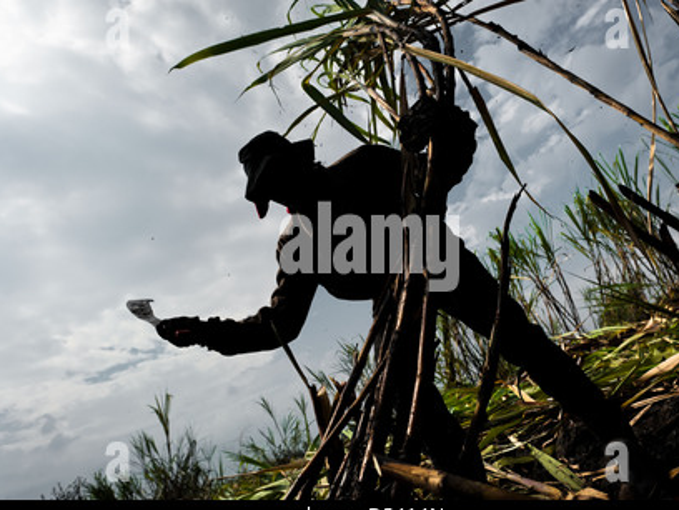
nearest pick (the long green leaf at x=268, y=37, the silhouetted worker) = long green leaf
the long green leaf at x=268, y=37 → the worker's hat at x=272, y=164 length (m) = 0.37
